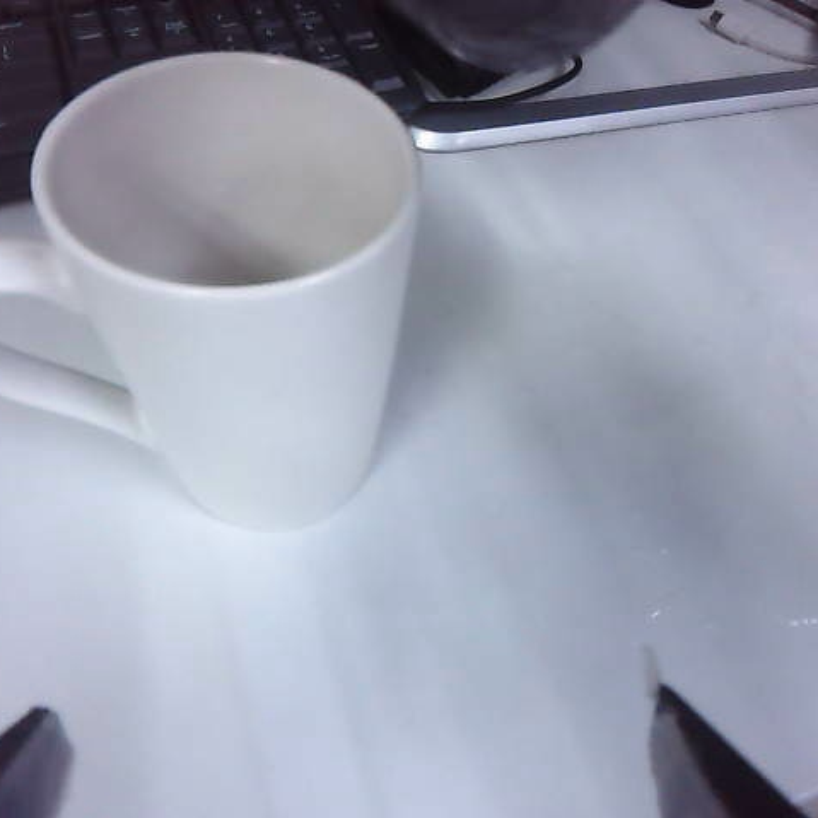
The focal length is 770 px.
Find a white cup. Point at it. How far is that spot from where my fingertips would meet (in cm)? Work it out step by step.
Where the fingertips would meet: at (350, 722), depth ~ 9.5 cm
White cup: at (227, 197), depth ~ 22.3 cm
Ahead = object depth - fingertip depth = 22.3 - 9.5 = 12.8 cm
Right of the fingertips ~ -4.8 cm
Down from the fingertips ~ -10.0 cm
Distance = sqrt(ahead**2 + right**2 + down**2) = sqrt(12.8**2 + (-4.8)**2 + (-10.0)**2) = 16.9 cm
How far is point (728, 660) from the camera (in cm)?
24.6
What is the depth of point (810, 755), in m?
0.232
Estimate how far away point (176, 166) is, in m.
0.209
